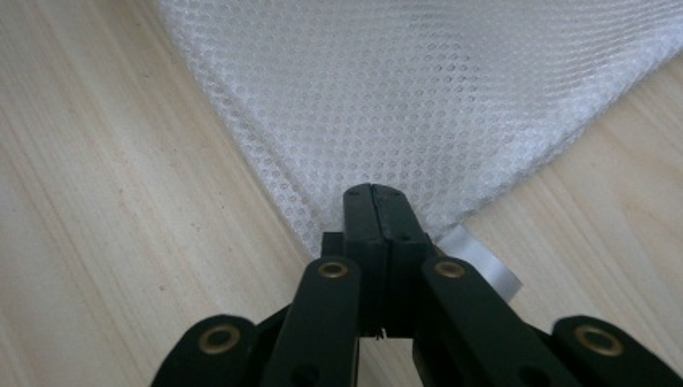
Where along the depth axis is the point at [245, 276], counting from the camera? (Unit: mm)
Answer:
Maybe 112 mm.
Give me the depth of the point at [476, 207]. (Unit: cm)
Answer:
Roughly 10.7 cm.
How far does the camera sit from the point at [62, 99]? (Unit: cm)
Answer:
Depth: 12.2 cm.
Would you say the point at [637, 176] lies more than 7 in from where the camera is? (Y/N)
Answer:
N.
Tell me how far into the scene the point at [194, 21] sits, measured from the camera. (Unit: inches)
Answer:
4.8 in, roughly.
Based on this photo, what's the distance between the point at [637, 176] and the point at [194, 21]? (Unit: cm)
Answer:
Around 16.5 cm.
